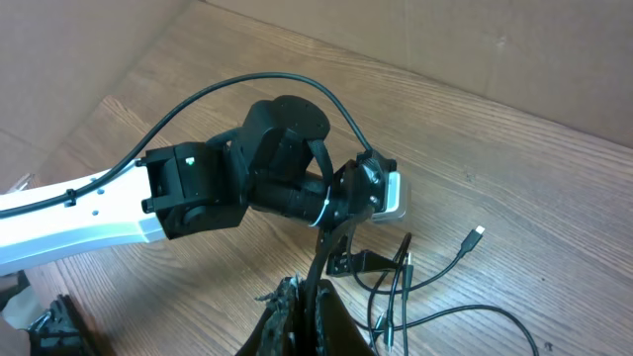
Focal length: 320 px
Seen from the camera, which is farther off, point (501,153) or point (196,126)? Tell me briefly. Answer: Point (196,126) is further away.
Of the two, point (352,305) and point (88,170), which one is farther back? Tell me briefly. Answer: Farther: point (88,170)
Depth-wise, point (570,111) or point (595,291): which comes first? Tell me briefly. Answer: Point (595,291).
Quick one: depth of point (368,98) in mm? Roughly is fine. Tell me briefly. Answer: That's 608 mm.
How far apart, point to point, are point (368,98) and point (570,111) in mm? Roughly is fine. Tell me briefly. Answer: Around 309 mm, point to point.
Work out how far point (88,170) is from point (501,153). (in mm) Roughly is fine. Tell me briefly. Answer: About 903 mm.
